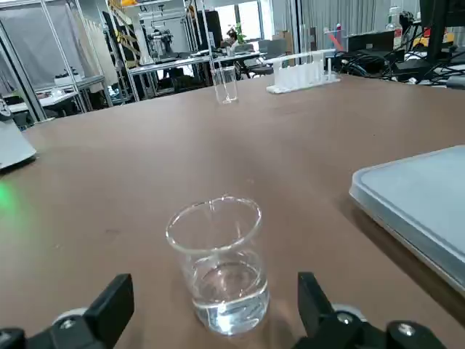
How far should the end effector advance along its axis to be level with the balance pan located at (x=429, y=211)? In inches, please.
1.8
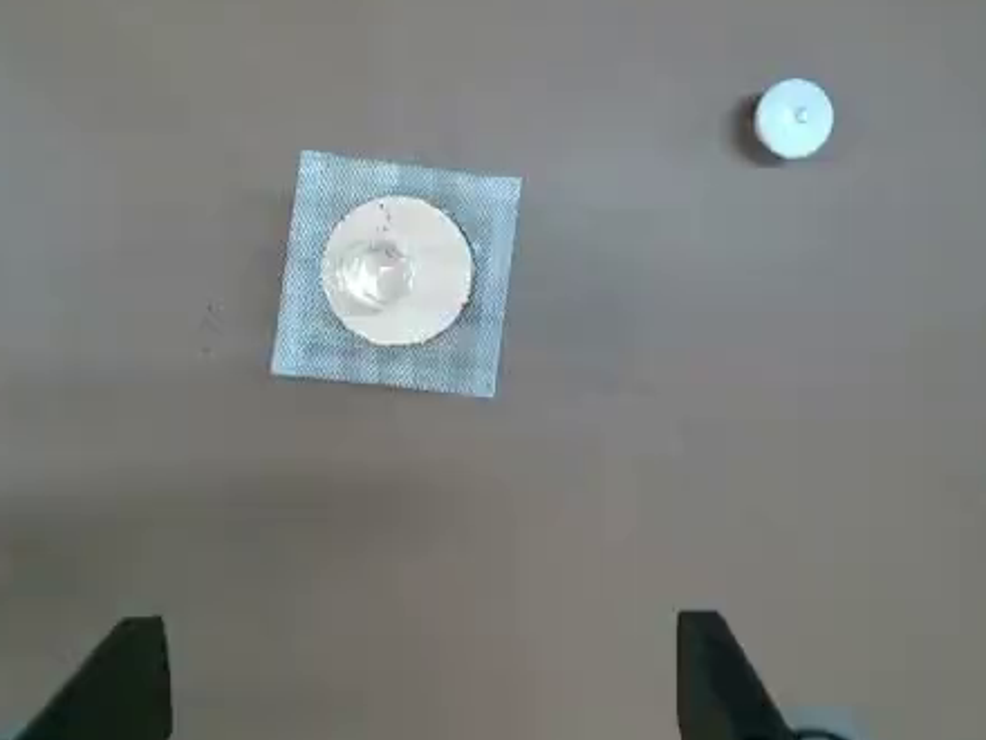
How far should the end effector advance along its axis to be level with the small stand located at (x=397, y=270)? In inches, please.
13.1
